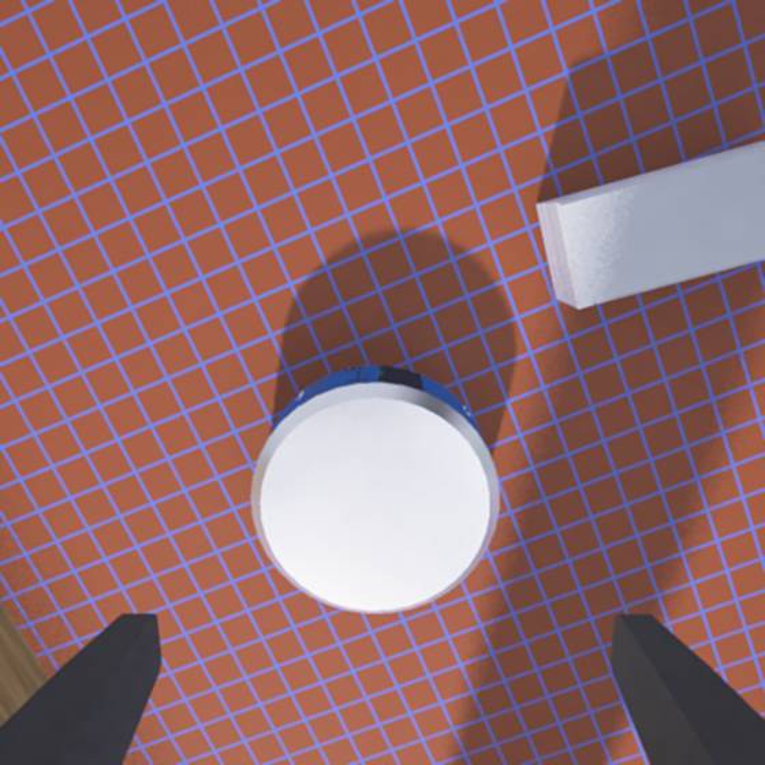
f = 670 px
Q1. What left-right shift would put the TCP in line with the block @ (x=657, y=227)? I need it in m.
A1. 0.084 m to the right.

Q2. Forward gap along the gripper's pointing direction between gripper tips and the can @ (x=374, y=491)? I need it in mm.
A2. Around 99 mm.

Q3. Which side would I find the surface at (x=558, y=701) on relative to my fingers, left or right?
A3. Right.

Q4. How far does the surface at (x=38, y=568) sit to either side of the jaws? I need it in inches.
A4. 5.5 in to the left.

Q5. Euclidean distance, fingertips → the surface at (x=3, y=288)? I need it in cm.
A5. Around 19.9 cm.

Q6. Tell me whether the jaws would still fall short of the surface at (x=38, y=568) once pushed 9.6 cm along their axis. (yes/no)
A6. Yes.

